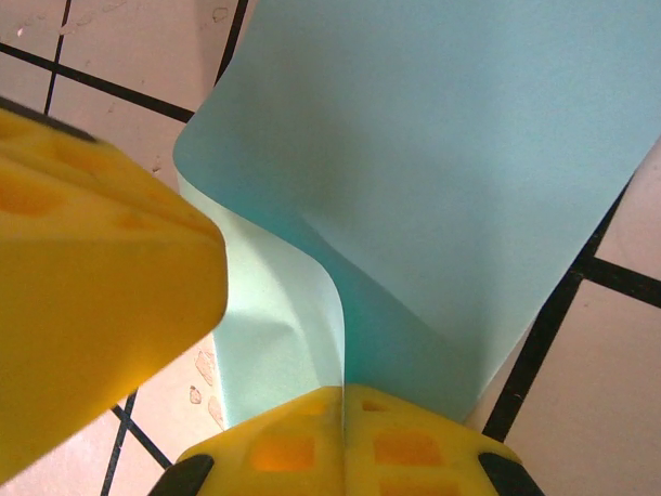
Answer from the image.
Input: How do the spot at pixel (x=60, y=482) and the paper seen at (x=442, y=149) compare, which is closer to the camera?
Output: the paper seen at (x=442, y=149)
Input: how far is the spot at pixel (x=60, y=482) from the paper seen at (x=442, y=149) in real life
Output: 18.7cm
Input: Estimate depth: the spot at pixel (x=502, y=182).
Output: 7.9cm
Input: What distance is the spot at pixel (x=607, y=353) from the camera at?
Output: 6.9cm
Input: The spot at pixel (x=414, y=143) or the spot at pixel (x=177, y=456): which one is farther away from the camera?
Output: the spot at pixel (x=177, y=456)
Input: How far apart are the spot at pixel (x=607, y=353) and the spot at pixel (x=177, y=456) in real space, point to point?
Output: 11.7cm
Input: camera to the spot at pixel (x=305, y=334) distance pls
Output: 10.0cm
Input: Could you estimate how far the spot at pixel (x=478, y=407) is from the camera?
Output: 8.0cm
